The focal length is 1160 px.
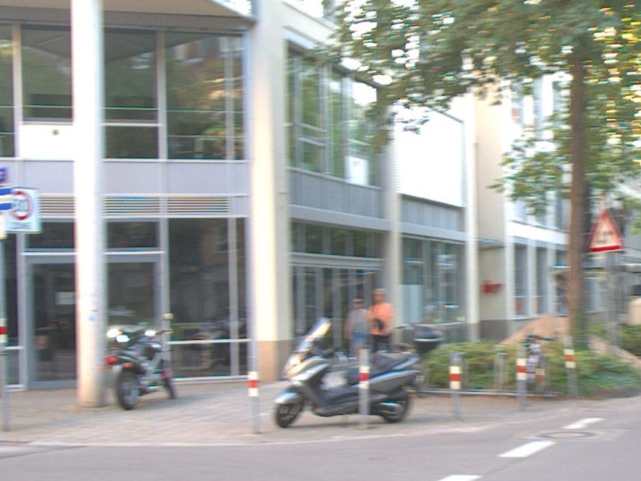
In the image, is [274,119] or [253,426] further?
[274,119]

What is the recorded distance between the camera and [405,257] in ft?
97.4

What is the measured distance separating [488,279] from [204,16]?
18.4 metres

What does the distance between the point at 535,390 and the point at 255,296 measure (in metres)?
6.43

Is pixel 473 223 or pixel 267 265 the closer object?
pixel 267 265

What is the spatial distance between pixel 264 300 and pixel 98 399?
4.81 metres

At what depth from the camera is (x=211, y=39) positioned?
24.7 meters

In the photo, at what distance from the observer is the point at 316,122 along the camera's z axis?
28.1m

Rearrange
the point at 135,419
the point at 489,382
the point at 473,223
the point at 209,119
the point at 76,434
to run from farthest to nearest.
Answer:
the point at 473,223 > the point at 209,119 > the point at 489,382 > the point at 135,419 > the point at 76,434

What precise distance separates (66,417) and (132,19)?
8.10m

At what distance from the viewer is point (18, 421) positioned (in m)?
16.9

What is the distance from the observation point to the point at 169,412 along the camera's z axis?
17589 mm

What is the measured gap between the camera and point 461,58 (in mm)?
18151

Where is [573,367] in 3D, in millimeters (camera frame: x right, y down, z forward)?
(4148, 1992, 18790)

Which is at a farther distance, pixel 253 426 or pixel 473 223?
pixel 473 223

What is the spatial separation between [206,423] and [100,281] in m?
3.59

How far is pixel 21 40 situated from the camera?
21994mm

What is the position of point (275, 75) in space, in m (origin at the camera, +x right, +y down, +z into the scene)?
(-0.84, -2.99, 22.65)

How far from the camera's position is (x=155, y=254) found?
22194 millimetres

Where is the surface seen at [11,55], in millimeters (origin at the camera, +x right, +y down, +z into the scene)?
(-6142, -3517, 24545)

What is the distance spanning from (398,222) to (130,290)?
851 cm

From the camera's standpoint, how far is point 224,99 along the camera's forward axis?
92.3ft

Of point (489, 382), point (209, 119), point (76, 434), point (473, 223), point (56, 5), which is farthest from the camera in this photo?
point (473, 223)
